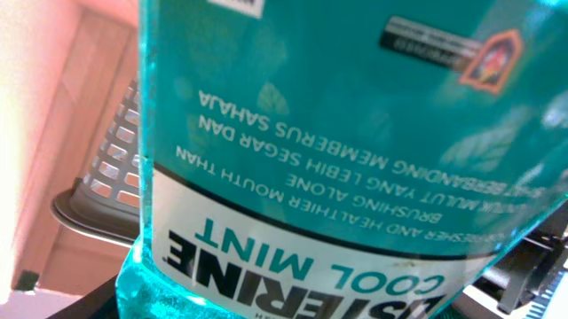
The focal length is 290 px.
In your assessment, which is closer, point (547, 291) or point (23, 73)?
point (547, 291)

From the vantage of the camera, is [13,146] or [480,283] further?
[13,146]

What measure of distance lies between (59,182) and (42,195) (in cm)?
5.3

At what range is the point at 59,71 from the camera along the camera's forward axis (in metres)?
0.680

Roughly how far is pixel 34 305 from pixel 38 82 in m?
0.647

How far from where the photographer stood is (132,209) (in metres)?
0.330

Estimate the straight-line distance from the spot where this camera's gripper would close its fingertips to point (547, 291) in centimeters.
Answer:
33.2

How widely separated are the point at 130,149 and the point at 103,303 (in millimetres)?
304

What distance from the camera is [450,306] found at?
63 mm

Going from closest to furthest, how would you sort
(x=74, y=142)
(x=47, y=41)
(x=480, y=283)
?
(x=480, y=283) < (x=47, y=41) < (x=74, y=142)

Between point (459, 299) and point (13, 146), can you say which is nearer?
point (459, 299)

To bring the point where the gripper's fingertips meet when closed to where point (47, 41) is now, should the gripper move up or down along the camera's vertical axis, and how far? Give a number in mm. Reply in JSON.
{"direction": "up", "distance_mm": 286}

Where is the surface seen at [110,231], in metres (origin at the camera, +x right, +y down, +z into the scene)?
(-0.191, 0.081, 0.319)

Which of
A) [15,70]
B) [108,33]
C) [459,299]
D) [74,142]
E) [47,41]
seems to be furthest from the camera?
[74,142]

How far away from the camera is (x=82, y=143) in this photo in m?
0.751

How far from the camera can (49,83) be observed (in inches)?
26.15

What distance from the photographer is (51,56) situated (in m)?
0.634

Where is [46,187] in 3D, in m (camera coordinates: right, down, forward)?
(-0.623, 0.075, 0.756)

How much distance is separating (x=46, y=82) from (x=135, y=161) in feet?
1.716

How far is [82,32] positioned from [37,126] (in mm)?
251

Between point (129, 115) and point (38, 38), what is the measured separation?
0.450m

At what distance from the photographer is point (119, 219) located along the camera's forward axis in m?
0.325

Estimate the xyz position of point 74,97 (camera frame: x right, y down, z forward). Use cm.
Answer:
(-52.1, -15.4, 71.8)

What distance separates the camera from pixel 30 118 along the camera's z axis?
0.653 m

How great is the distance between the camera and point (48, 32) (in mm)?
598

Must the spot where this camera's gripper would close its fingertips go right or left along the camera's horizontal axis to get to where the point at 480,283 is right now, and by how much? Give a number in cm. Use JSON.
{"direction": "right", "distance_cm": 21.9}

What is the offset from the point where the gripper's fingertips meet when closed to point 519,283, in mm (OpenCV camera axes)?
(235, 88, 186)
